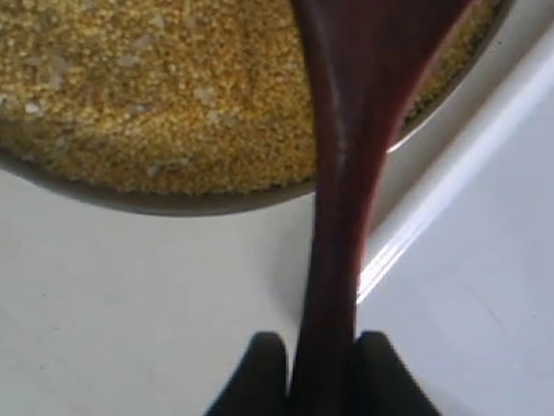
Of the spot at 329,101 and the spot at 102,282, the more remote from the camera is the spot at 102,282.
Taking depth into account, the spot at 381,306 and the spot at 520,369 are 0.069 meters apart.
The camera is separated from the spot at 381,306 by 0.257 meters.
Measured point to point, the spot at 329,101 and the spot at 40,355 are 0.193 meters apart.
